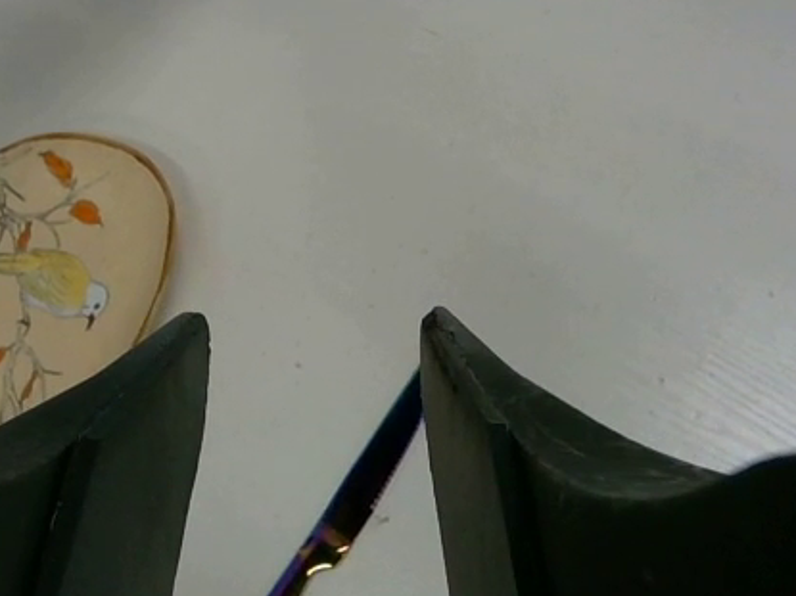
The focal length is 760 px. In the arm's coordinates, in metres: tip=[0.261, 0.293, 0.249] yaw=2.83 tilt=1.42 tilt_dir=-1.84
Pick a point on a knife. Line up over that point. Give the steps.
Knife: pixel (355, 501)
Going straight down, the gripper lands at: (474, 522)
Gap right in the image ≈ -0.053 m
Gap up in the image ≈ 0.012 m
Image right, in the arm's axes = (cos(yaw), sin(yaw)) = (cos(2.83), sin(2.83)) = (-0.952, 0.307)
Image up, in the arm's axes = (-sin(yaw), cos(yaw)) = (-0.307, -0.952)
Move = gap right × image right + gap up × image up = -0.053 × (-0.952, 0.307) + 0.012 × (-0.307, -0.952) = (0.047, -0.028) m
New position = tip + move = (0.261, 0.293) + (0.047, -0.028) = (0.308, 0.265) m
Distance to move = √(0.047² + (-0.028)²) = 0.055 m
Lined up before the move (within 0.02 m)? 0.055 ≥ 0.02, so no
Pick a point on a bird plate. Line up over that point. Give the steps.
Bird plate: pixel (25, 280)
Going straight down, the gripper lands at: (474, 522)
Gap right in the image ≈ -0.251 m
Gap up in the image ≈ 0.148 m
Image right, in the arm's axes = (cos(yaw), sin(yaw)) = (cos(2.83), sin(2.83)) = (-0.952, 0.307)
Image up, in the arm's axes = (-sin(yaw), cos(yaw)) = (-0.307, -0.952)
Move = gap right × image right + gap up × image up = -0.251 × (-0.952, 0.307) + 0.148 × (-0.307, -0.952) = (0.194, -0.218) m
New position = tip + move = (0.261, 0.293) + (0.194, -0.218) = (0.455, 0.075) m
Distance to move = √(0.194² + (-0.218)²) = 0.292 m
Lined up before the move (within 0.02 m)? 0.292 ≥ 0.02, so no
